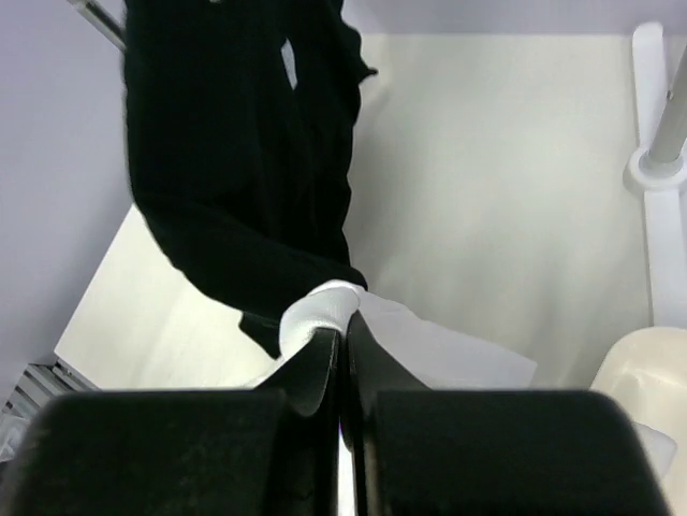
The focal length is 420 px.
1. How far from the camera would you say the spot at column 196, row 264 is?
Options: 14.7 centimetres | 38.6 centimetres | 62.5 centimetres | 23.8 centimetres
23.8 centimetres
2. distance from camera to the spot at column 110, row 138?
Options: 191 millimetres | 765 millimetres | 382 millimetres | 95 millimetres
765 millimetres
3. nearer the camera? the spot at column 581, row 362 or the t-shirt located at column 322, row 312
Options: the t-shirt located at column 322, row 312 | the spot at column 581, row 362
the t-shirt located at column 322, row 312
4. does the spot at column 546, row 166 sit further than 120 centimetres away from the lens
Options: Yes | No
No
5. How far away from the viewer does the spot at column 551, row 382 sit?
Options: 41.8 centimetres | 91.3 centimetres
41.8 centimetres
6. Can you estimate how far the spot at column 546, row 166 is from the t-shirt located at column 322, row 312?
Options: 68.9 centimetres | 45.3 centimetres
45.3 centimetres
